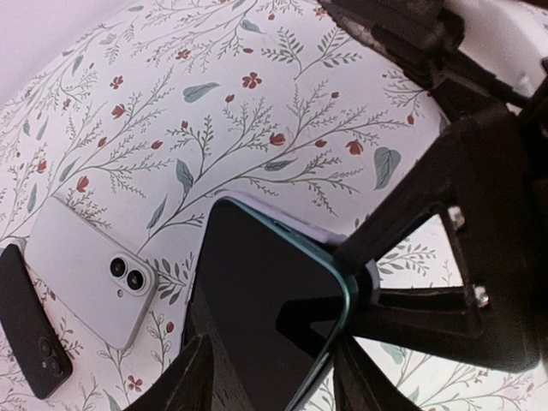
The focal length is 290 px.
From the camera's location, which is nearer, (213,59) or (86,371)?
(86,371)

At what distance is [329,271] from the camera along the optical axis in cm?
8.6

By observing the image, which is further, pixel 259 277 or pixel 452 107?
pixel 452 107

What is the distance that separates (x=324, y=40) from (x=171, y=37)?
153 millimetres

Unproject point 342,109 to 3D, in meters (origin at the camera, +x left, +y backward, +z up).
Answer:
(-0.054, -0.208, 0.069)

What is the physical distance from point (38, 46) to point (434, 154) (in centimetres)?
46.3

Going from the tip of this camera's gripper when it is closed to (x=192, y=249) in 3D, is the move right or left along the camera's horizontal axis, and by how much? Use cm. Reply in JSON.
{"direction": "left", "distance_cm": 5.5}

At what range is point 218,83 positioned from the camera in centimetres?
22.9

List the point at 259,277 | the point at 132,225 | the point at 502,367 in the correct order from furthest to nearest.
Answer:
the point at 132,225 → the point at 259,277 → the point at 502,367

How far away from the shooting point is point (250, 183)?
0.658 feet

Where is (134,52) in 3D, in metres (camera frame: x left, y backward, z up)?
(0.144, -0.258, 0.157)

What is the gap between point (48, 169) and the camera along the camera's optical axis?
0.233 m

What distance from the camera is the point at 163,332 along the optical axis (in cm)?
18.0

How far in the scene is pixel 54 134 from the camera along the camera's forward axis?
9.63 inches

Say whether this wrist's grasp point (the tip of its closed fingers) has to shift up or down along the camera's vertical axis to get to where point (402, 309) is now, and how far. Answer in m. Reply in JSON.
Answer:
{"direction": "up", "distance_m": 0.018}

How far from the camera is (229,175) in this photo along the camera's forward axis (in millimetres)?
204

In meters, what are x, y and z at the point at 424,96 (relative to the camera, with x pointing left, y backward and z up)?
(-0.123, -0.203, 0.085)

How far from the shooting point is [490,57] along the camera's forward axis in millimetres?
68

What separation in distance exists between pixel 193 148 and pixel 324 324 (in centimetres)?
16.8

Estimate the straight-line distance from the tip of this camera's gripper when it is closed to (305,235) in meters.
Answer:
0.042

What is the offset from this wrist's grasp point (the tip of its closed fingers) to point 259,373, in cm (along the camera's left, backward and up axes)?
(0.5, -1.1, -1.8)

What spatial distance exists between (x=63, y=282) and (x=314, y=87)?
257 mm

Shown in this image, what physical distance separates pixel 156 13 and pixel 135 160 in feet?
0.643

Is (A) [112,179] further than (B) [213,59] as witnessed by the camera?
No

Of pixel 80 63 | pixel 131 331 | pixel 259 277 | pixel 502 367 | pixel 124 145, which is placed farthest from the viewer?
pixel 80 63

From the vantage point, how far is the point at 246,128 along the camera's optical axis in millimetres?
213

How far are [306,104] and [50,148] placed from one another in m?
0.257
